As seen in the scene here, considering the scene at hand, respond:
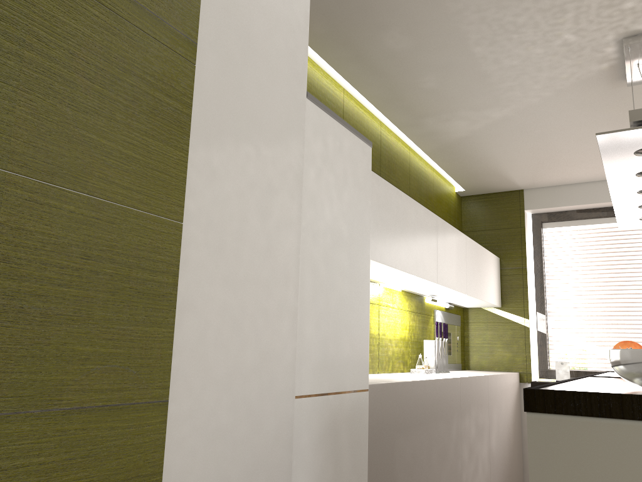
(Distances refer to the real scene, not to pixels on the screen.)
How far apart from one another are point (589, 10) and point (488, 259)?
2451mm

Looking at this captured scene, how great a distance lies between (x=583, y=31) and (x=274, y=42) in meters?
1.58

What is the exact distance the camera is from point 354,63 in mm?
2869

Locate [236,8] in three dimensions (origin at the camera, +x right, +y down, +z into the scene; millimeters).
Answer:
(-242, -667, 1597)

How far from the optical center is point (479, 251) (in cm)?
431

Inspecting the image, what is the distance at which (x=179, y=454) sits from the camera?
1283 millimetres

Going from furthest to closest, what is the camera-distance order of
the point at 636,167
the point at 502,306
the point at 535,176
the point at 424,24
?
the point at 502,306
the point at 535,176
the point at 424,24
the point at 636,167

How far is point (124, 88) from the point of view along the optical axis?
1.22 m

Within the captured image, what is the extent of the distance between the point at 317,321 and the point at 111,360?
843 millimetres

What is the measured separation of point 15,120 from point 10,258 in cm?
25

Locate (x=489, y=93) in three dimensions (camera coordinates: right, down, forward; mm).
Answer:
(955, -834, 3153)

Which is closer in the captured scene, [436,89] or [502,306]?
[436,89]

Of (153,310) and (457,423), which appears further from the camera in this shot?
(457,423)

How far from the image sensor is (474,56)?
276cm

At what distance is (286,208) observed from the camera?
175 cm

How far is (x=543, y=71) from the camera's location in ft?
9.49

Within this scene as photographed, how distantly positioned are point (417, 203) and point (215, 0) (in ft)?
6.28

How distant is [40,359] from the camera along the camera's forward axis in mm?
1004

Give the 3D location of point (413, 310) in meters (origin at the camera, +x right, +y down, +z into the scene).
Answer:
(0.65, 0.49, 3.92)

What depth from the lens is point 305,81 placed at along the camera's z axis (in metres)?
1.91

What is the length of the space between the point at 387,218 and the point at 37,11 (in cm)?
197

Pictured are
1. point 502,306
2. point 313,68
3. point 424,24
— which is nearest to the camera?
point 424,24

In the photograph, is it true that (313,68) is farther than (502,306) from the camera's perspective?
No
